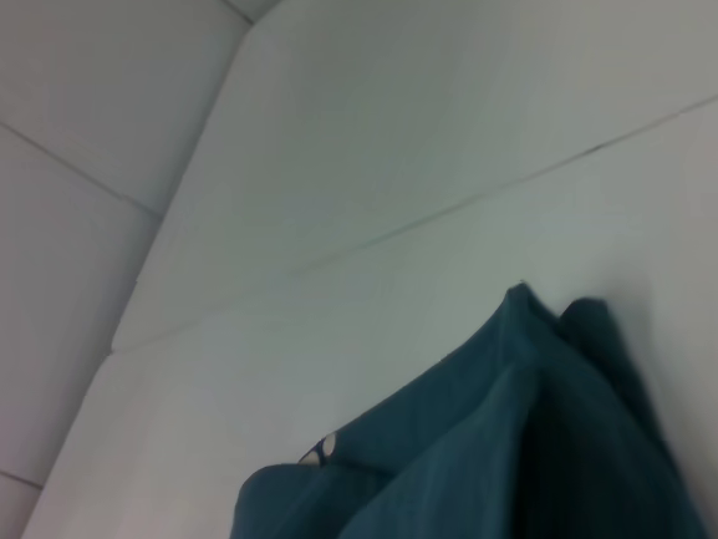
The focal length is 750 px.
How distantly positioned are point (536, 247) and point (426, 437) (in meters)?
0.124

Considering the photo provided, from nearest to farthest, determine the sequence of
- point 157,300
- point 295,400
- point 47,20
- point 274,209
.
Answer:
point 295,400, point 274,209, point 157,300, point 47,20

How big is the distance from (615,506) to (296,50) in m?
0.808

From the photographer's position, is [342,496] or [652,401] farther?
[342,496]

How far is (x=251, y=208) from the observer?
81.5 cm

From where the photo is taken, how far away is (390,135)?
0.650 metres

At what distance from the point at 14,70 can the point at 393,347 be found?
0.749 metres

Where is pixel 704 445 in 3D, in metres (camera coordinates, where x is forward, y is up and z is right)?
(0.295, -0.068, 0.134)

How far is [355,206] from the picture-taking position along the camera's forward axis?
630mm

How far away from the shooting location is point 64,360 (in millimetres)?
957

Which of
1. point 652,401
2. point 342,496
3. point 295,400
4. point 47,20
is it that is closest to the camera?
point 652,401

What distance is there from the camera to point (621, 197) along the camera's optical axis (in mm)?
399

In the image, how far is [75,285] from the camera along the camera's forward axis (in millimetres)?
983

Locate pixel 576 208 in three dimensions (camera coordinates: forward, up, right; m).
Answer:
(0.422, 0.034, 0.122)

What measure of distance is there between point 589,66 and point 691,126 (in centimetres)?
11.1

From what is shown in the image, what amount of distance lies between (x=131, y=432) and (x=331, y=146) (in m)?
0.345

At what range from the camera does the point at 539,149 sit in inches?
18.77

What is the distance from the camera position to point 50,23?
1028 millimetres

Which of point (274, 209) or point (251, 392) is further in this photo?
point (274, 209)

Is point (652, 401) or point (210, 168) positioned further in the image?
point (210, 168)

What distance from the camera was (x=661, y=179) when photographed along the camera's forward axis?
385mm

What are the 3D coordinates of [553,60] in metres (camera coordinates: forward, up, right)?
(0.518, 0.144, 0.133)

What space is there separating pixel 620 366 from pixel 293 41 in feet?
2.582
